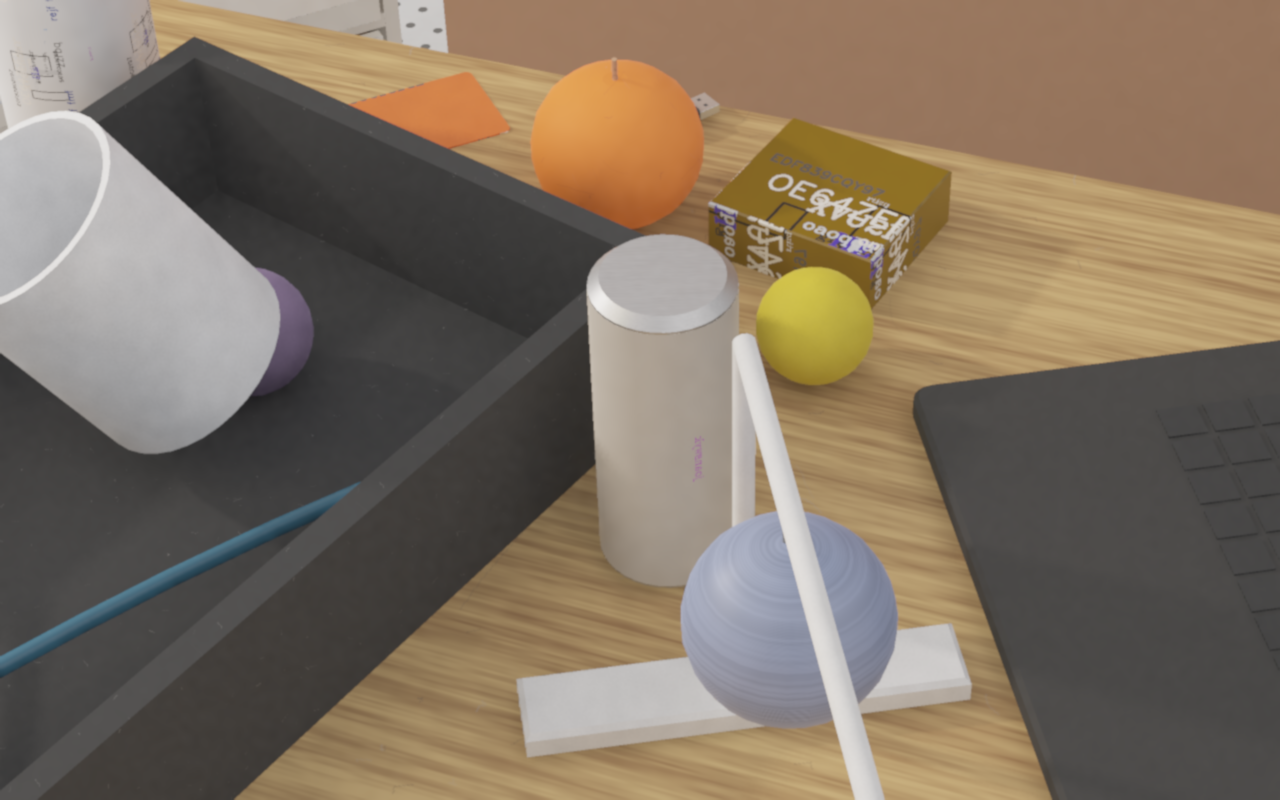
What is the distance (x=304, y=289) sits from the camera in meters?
1.07

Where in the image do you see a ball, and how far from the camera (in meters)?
(814, 326), 0.984 meters

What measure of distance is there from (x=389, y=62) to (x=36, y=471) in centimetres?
31.1

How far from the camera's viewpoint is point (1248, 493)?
0.94 metres

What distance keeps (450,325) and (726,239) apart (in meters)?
0.13

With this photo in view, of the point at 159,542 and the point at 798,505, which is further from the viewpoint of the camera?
the point at 159,542

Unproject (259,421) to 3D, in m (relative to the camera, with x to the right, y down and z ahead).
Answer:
(-0.155, 0.009, 1.005)

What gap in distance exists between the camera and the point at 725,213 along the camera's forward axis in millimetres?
1062

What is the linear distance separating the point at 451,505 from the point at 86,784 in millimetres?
180

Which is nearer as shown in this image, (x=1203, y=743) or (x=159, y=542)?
(x=1203, y=743)

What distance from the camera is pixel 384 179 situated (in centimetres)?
103.8

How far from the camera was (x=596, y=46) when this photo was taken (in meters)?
1.63

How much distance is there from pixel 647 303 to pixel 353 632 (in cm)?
16.1

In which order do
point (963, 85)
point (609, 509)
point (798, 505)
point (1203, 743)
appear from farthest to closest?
1. point (963, 85)
2. point (609, 509)
3. point (1203, 743)
4. point (798, 505)

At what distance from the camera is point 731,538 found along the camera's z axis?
0.75 m

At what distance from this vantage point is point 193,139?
109.4 cm

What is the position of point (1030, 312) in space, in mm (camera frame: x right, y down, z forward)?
(166, -37, 1048)

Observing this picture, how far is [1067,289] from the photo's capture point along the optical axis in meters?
1.06

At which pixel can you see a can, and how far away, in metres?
(662, 403), 0.866 metres
